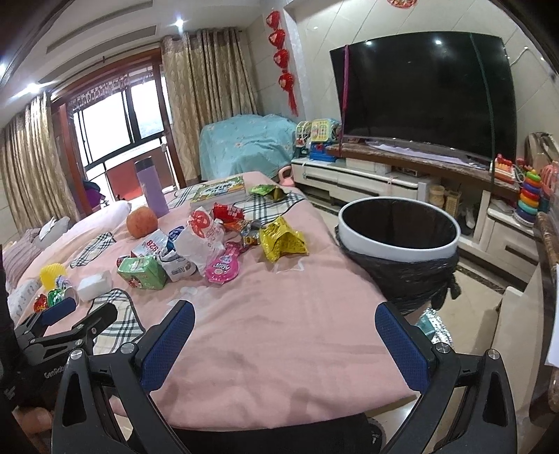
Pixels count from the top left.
range delta the spot at pixel (418, 141) minus the bin at (398, 238) = 589 millimetres.
the spot at pixel (297, 192) camera depth = 560 millimetres.
camera-to-pink cloth at (280, 335) distance = 206 millimetres.
depth order the spot at pixel (319, 187) vs the spot at pixel (300, 351) - farther = The spot at pixel (319, 187).
estimated 3D distance, the pink cloth at (280, 335) to the bin at (398, 238) = 324 millimetres.
the spot at pixel (188, 81) distance from viewpoint = 1828 millimetres.
depth reading for the spot at pixel (211, 401) = 147 millimetres.
the spot at pixel (123, 202) distance to camera = 1792 millimetres.
